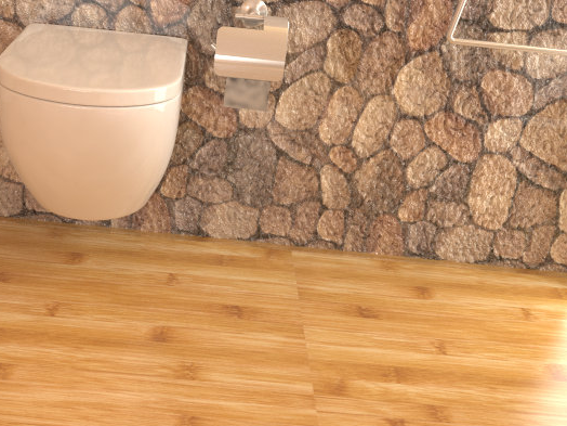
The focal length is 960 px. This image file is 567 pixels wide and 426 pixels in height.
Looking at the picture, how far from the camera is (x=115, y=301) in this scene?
2070 millimetres

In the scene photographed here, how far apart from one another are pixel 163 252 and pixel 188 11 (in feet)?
1.90

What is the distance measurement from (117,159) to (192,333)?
1.33ft

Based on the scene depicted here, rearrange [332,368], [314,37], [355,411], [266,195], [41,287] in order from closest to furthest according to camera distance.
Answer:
[355,411] → [332,368] → [41,287] → [314,37] → [266,195]

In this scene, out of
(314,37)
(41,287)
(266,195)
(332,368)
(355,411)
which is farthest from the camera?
(266,195)

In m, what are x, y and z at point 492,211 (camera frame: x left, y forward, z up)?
(-0.52, 2.44, 0.00)

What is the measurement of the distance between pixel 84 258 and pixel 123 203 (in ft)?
1.04

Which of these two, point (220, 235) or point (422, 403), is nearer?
point (422, 403)

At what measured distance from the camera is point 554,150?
94.0 inches

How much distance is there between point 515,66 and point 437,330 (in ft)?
2.11

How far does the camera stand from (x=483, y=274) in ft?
8.11

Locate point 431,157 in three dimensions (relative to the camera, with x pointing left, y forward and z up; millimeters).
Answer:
(-355, 2374, 133)

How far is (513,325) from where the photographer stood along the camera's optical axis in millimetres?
2233

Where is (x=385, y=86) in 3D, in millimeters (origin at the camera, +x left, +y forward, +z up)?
(-238, 2299, 297)

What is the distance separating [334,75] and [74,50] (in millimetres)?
629

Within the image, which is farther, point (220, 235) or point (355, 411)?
point (220, 235)

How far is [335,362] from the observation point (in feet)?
6.45

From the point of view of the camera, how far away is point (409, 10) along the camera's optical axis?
2235 mm

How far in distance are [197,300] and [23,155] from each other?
1.71ft

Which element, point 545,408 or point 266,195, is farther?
point 266,195

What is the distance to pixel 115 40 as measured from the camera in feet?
6.93

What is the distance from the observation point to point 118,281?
216cm

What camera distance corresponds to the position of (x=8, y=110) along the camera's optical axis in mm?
1807
